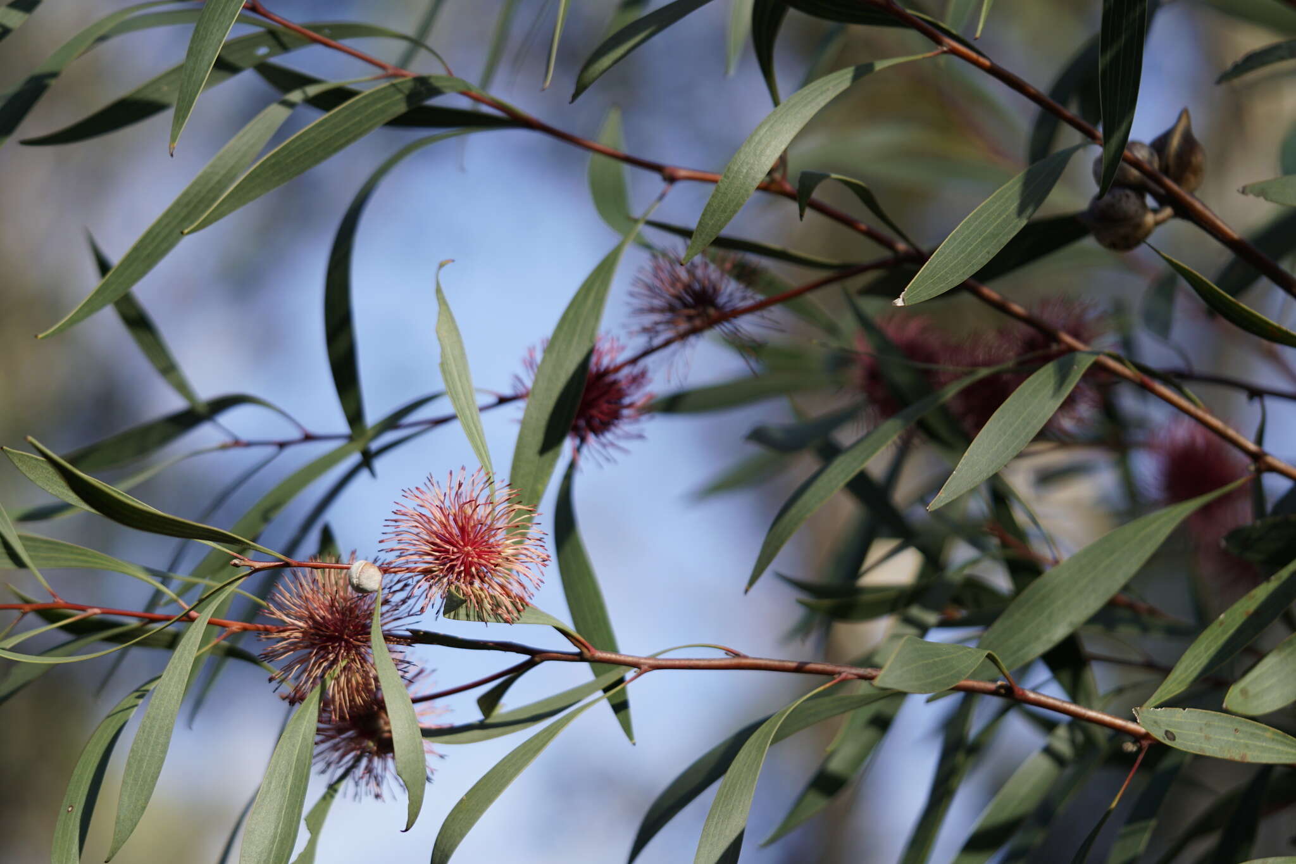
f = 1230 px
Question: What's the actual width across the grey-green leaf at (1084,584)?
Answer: 18mm

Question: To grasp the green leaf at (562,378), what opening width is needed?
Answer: 15mm

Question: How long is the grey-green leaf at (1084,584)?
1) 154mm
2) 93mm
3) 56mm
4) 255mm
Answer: 2

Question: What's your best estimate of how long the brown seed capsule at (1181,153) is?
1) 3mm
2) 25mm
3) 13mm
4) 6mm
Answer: 2

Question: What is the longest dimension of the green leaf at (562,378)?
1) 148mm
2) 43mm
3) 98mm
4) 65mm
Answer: 3

